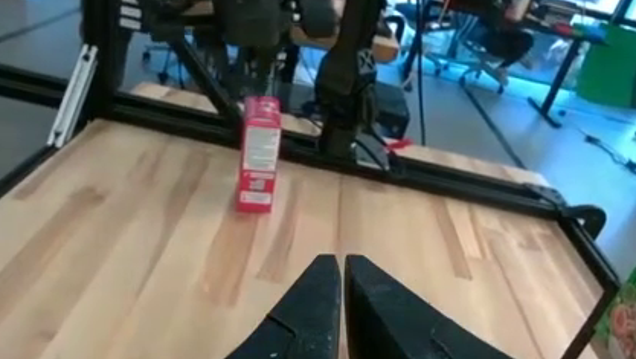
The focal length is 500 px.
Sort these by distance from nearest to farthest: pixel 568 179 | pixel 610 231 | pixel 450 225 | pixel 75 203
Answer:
1. pixel 75 203
2. pixel 450 225
3. pixel 610 231
4. pixel 568 179

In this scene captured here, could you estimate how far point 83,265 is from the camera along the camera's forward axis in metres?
0.462

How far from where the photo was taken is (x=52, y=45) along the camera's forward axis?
3223 mm

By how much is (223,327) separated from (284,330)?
39.0 cm

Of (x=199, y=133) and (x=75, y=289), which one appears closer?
(x=75, y=289)

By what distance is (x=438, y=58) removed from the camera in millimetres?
4586

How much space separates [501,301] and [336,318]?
21.39 inches

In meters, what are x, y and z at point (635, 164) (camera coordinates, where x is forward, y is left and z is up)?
(3.727, -2.332, 0.110)

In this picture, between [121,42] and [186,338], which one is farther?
[121,42]

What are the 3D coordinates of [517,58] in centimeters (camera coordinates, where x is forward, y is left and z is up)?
(443.0, -173.4, 104.5)

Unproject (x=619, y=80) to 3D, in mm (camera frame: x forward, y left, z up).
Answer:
(4594, -2721, 891)

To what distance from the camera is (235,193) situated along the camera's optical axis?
63.8 cm

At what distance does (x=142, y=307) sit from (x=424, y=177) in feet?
1.587

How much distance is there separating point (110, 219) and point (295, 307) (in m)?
0.507

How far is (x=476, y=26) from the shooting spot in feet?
14.206

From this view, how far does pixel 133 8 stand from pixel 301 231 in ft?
1.340

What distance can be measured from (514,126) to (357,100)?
3680mm

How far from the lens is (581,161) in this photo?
3680 millimetres

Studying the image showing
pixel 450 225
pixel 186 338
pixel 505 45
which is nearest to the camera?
pixel 186 338

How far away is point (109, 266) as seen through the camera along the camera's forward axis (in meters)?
0.468

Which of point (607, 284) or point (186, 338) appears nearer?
point (186, 338)

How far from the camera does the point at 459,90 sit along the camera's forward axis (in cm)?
465.4

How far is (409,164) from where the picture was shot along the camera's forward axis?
0.806 meters
